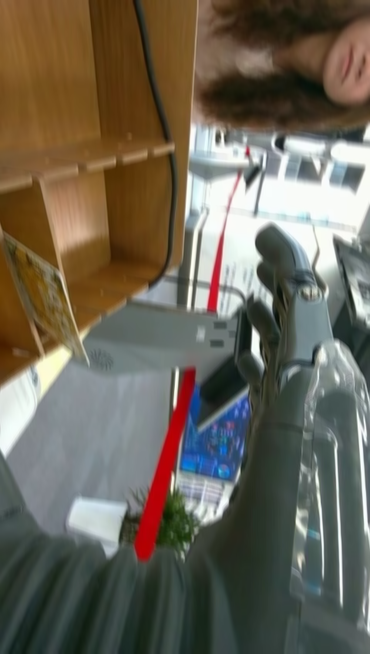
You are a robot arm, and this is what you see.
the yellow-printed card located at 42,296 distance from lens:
14cm
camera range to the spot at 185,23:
17cm
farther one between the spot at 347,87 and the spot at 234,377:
The spot at 234,377
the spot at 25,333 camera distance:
17cm
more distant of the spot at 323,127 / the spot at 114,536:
The spot at 114,536
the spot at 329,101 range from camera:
66cm
